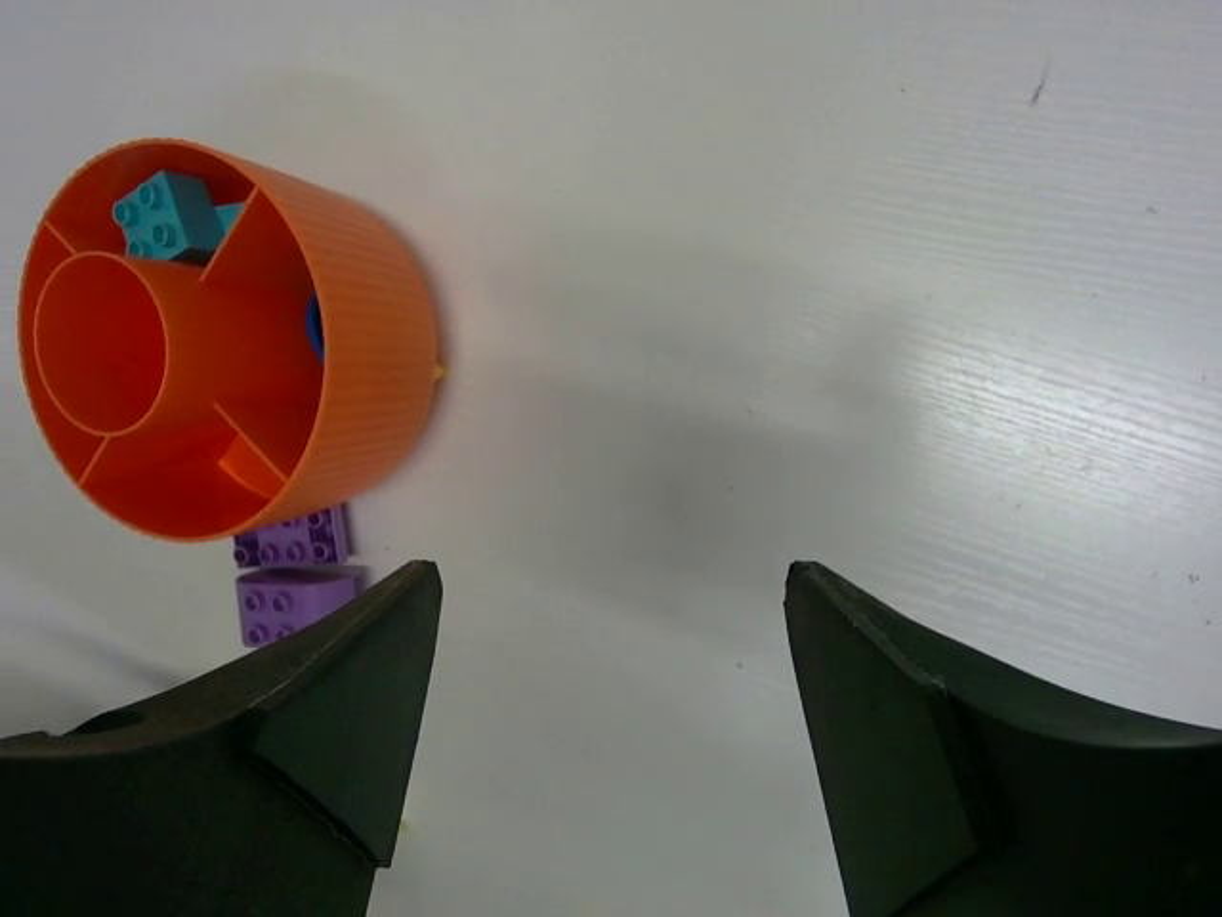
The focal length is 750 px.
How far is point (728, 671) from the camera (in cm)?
32.2
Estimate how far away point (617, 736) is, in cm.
34.2
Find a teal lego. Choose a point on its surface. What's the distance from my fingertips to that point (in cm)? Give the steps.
Where the fingertips would meet: at (610, 577), depth ~ 14.9 cm
Teal lego: at (167, 218), depth ~ 28.2 cm
Forward = object depth - fingertip depth = 28.2 - 14.9 = 13.3 cm
Right of the fingertips ~ -17.1 cm
Down from the fingertips ~ -11.6 cm
Straight-line distance = sqrt(forward**2 + right**2 + down**2) = sqrt(13.3**2 + (-17.1)**2 + (-11.6)**2) = 24.6 cm
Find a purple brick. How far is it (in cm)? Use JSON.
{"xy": [308, 539], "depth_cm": 35.9}
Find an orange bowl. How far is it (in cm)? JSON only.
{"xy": [184, 400], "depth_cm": 25.3}
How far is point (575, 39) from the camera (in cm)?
30.8
